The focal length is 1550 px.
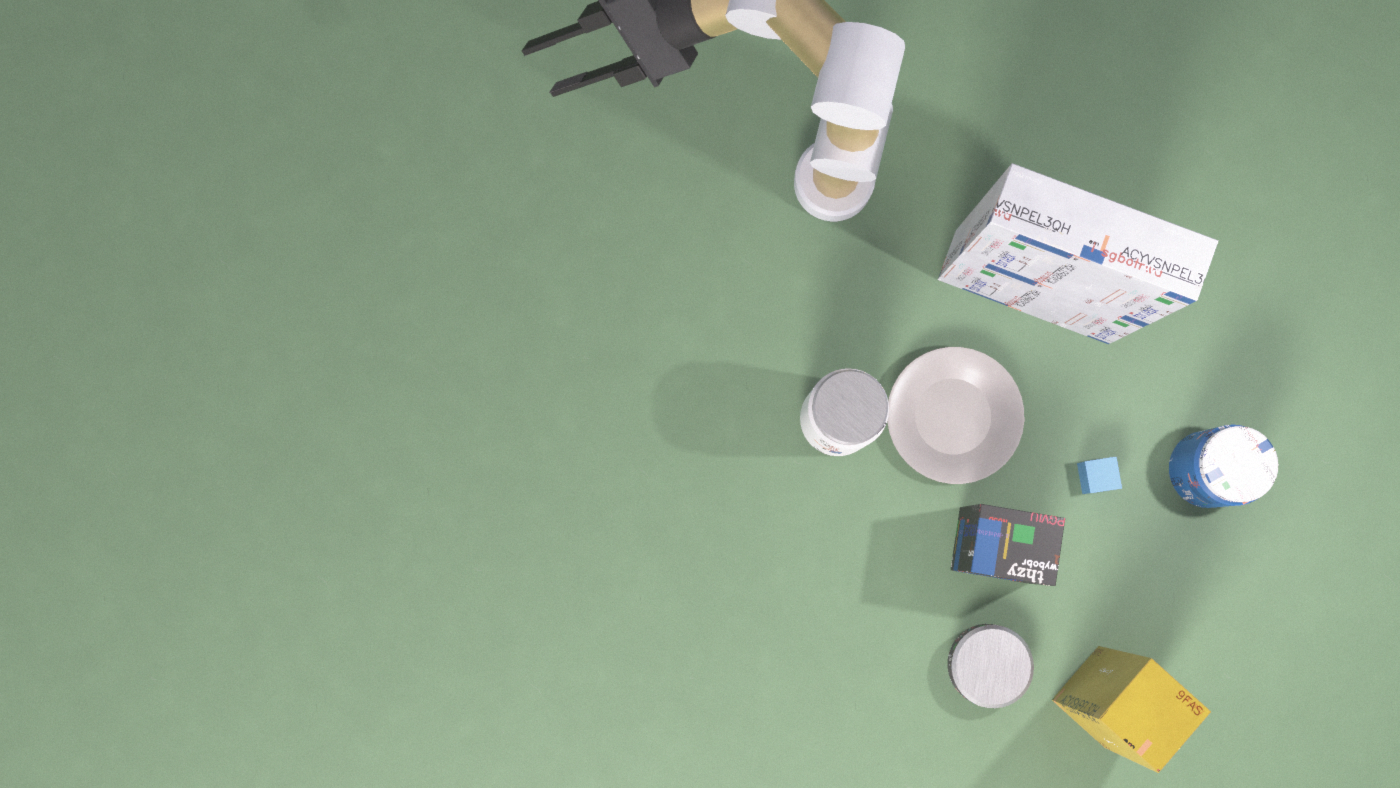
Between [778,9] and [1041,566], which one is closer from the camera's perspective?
[778,9]

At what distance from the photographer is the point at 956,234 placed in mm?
1655

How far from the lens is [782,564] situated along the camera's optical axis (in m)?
1.642

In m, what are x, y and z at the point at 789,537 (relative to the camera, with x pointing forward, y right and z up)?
(1.644, 0.095, -0.152)

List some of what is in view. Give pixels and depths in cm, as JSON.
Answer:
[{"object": "box", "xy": [1008, 544], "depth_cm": 152.3}, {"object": "jar", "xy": [1223, 466], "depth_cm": 154.7}]

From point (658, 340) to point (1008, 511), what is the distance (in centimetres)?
41.2

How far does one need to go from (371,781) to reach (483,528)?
286 mm

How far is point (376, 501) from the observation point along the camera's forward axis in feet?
5.397

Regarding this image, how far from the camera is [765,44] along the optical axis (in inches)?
66.86

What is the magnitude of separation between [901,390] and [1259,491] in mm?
371

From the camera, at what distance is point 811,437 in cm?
159.9

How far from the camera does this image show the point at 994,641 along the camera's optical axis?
1.600 m

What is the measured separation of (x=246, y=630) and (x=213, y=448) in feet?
0.642

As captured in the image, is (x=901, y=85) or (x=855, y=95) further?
(x=901, y=85)

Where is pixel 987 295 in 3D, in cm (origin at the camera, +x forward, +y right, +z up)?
(165.7, 30.7, 10.5)

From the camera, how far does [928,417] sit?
165.4 centimetres

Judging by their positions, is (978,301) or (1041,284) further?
(978,301)

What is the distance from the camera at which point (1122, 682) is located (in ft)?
4.809
